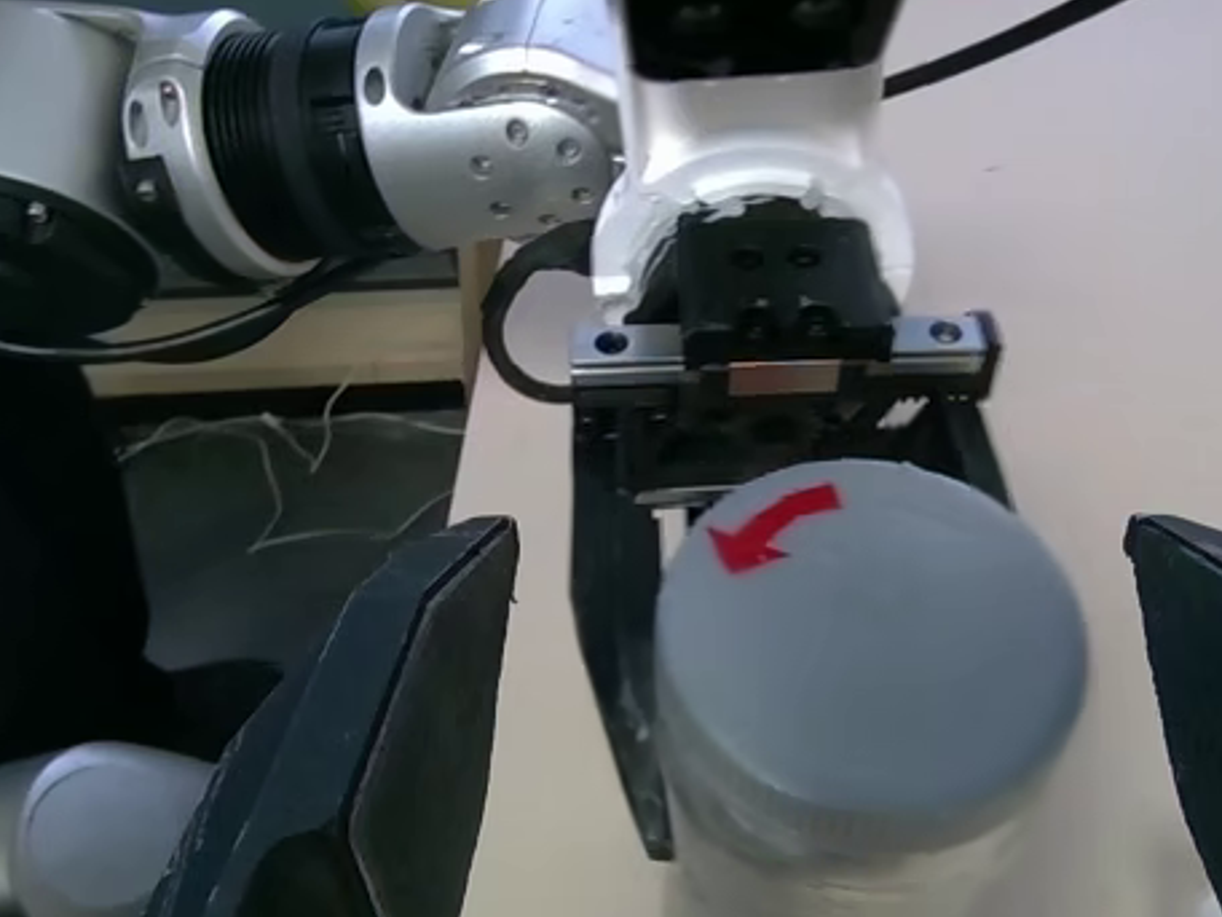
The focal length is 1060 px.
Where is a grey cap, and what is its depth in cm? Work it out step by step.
Location: (872, 655)
Endpoints: (657, 658), (1083, 658)
Size in pixels = 1083 - 657 = 426 px
Physical size ~ 5.0 cm
Distance = focal length * physical size / size in pixels = 1060 * 5.0 / 426 = 12.4 cm
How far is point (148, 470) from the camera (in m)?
1.324
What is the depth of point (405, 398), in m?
1.425
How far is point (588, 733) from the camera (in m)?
0.312
